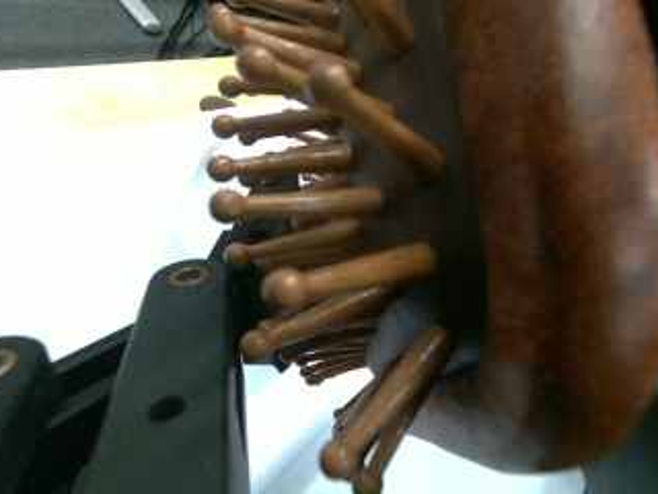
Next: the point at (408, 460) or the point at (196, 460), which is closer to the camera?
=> the point at (196, 460)
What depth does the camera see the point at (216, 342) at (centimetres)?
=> 6.8 cm
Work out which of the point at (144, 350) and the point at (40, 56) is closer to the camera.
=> the point at (144, 350)
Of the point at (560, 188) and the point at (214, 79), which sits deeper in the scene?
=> the point at (214, 79)
